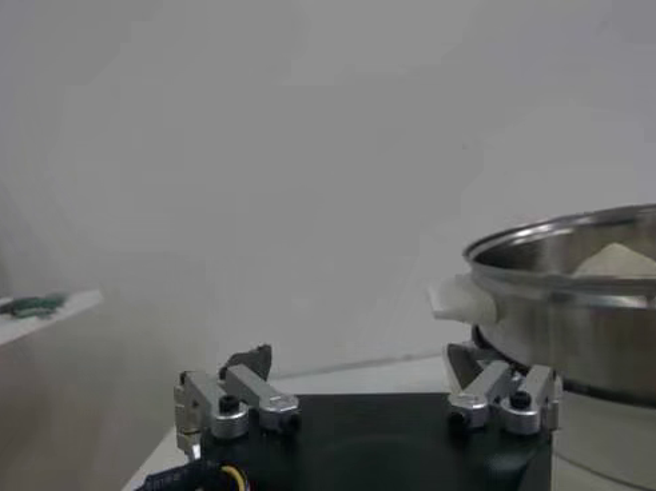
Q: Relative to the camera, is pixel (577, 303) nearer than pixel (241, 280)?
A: Yes
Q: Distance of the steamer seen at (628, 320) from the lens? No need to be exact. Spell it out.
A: Twenty-three centimetres
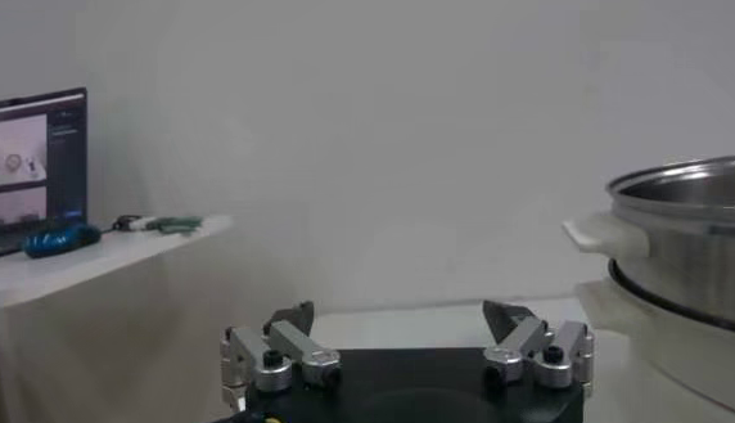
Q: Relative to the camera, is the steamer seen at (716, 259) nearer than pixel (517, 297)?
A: Yes
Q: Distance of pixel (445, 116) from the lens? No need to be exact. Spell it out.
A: Sixty-seven centimetres
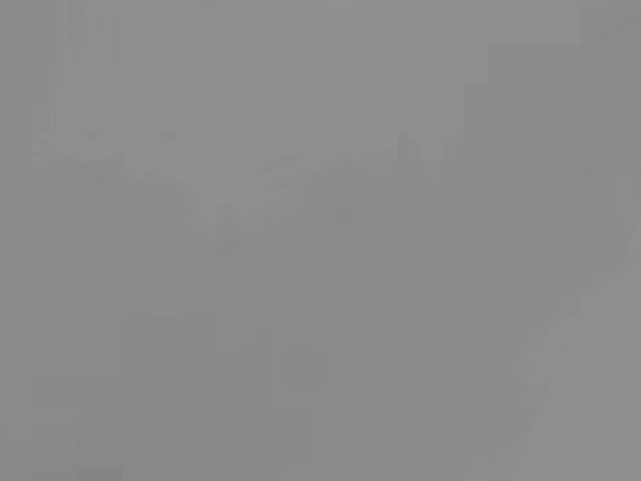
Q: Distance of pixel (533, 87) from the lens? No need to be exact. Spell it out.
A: Sixty-seven centimetres
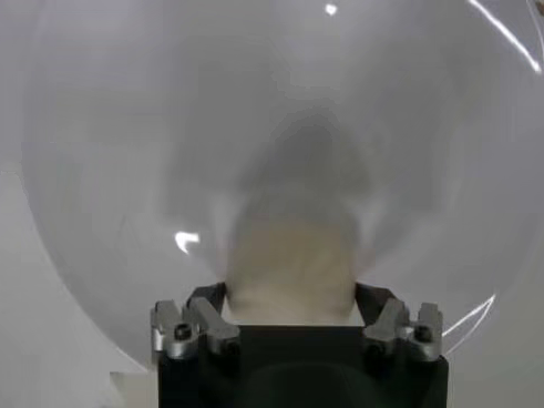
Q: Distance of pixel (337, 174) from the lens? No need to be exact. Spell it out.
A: Twenty-three centimetres
